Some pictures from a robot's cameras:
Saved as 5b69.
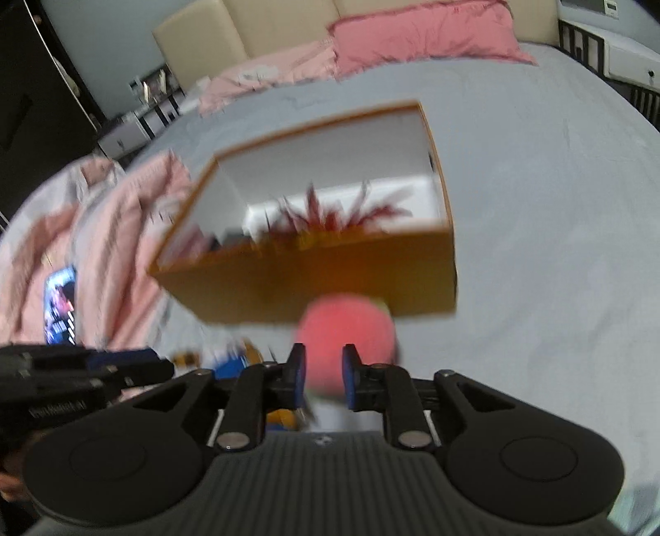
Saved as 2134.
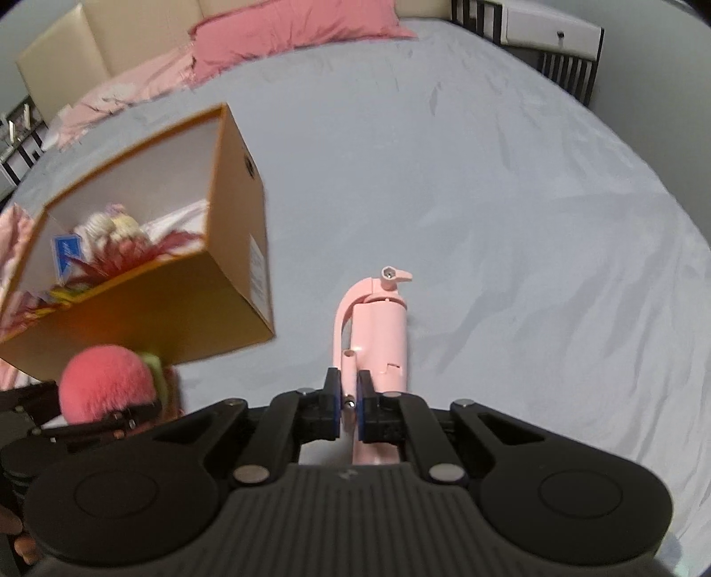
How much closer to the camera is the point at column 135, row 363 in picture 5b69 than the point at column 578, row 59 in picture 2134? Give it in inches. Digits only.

23.3

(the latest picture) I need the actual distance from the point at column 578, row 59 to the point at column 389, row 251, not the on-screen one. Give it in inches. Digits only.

49.7

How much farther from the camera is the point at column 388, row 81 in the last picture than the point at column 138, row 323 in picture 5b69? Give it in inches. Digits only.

5.8

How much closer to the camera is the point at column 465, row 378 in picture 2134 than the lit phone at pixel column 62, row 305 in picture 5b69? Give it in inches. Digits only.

4.5

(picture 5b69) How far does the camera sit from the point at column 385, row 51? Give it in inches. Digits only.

32.3

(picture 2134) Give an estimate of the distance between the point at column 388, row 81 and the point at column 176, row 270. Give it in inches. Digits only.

22.4

